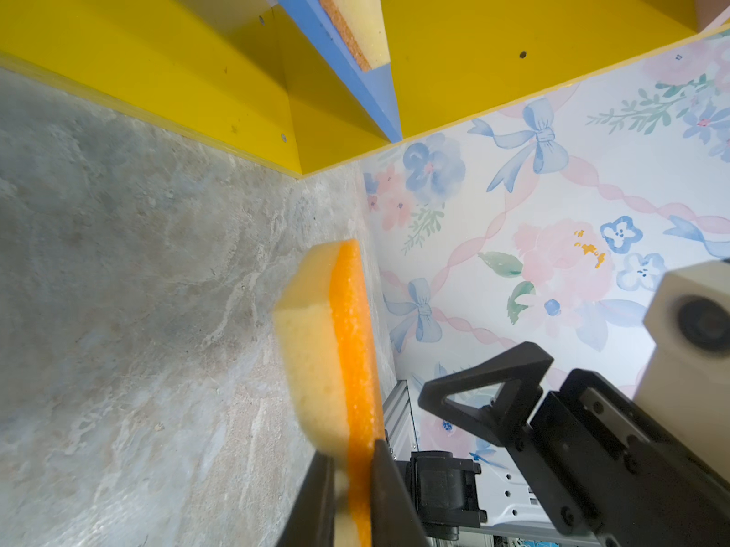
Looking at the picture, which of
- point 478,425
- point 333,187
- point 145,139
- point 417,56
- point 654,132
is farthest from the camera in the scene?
point 654,132

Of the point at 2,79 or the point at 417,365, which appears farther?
the point at 417,365

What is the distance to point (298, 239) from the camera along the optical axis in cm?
38.2

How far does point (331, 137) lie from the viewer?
1.240 ft

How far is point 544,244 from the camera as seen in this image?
0.639 m

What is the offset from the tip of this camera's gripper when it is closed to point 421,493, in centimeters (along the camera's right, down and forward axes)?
(7.4, 20.3, 28.4)

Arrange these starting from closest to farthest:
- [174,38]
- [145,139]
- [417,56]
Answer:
[145,139] → [174,38] → [417,56]

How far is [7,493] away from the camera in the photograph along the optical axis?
122 mm

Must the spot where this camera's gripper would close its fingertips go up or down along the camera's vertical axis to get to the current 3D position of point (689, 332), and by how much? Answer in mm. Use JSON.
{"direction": "up", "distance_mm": 32}

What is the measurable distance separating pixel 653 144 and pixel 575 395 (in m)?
0.632

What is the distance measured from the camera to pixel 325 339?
7.2 cm

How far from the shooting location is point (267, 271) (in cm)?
31.3

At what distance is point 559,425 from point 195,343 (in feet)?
0.802

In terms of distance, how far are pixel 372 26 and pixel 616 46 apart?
0.786 ft

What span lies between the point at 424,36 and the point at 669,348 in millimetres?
340

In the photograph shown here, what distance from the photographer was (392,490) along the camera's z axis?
0.070 meters

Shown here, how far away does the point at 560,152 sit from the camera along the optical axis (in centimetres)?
63.2

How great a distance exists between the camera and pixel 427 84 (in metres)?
0.339

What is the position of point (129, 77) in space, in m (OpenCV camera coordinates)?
(-0.155, -0.120, 0.197)

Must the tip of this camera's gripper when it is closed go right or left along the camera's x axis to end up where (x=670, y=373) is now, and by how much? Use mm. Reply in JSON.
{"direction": "right", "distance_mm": 138}

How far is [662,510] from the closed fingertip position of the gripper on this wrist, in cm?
13.3

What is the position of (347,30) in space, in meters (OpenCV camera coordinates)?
(-0.011, -0.134, 0.183)

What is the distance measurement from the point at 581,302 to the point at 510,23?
50.2cm

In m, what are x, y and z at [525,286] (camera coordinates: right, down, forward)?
(0.331, 0.027, 0.652)

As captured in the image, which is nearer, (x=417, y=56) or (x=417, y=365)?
(x=417, y=56)

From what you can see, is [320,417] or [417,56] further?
[417,56]

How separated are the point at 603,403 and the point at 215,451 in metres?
0.251
